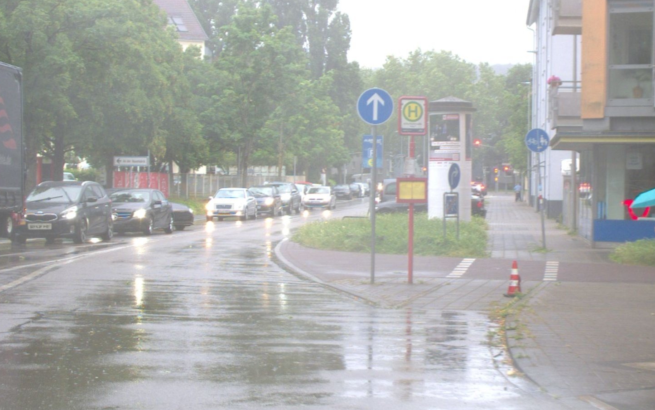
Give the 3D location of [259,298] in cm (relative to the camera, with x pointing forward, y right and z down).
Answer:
(2506, -109, 150)

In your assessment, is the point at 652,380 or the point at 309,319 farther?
the point at 309,319

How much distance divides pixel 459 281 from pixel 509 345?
10666 millimetres

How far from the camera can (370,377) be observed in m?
24.9

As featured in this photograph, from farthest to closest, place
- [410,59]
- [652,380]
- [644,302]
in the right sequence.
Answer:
[410,59], [644,302], [652,380]

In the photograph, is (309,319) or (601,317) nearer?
(601,317)

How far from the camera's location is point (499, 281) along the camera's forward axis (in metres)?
26.5

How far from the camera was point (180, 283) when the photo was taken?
24989 millimetres

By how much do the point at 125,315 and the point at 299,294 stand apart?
4160cm

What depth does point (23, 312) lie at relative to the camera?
702 inches

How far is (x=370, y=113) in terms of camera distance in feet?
81.2

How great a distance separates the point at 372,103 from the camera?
24976 millimetres

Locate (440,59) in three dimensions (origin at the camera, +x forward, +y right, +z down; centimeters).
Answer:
(2485, 181, -231)

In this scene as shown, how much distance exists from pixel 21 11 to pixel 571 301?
28655mm

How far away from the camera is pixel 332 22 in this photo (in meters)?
24.9

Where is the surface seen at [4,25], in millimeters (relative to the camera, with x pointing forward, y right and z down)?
(46181, -9609, -5295)

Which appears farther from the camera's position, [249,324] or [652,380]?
[249,324]

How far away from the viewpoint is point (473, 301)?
22056 millimetres

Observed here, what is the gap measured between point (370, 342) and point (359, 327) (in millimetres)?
308

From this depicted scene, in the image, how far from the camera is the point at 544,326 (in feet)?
57.6

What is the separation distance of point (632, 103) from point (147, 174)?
32.5 m

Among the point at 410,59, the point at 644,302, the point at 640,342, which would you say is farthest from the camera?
the point at 410,59

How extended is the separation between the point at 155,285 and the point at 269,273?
4146cm
